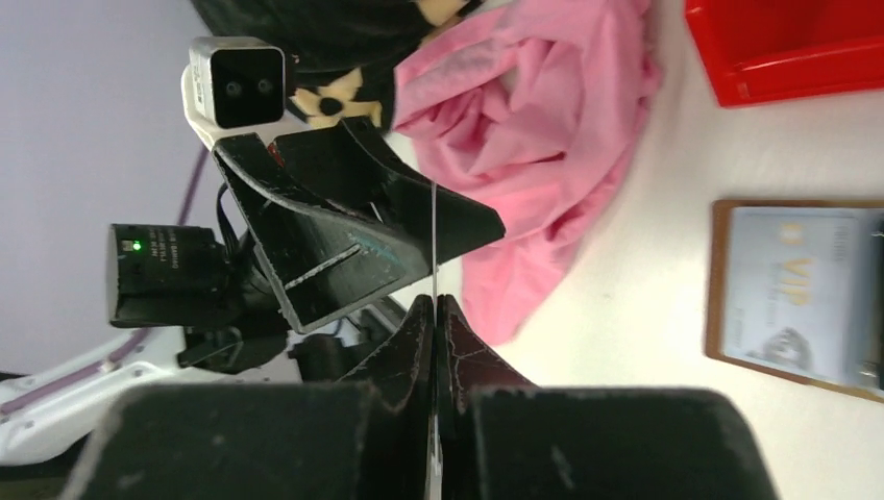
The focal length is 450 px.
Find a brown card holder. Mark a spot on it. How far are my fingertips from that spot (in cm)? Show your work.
Where the fingertips would meet: pixel (434, 302), depth ≈ 15.0 cm
Brown card holder: pixel (797, 292), depth ≈ 24.7 cm
Forward = object depth - fingertip depth = 24.7 - 15.0 = 9.7 cm
Right of the fingertips ≈ 20.0 cm
Down from the fingertips ≈ 0.6 cm
Straight-line distance = √(forward² + right² + down²) = √(9.7² + 20.0² + 0.6²) = 22.2 cm
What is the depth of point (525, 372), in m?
0.44
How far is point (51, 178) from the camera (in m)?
0.58
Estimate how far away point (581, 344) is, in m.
0.38
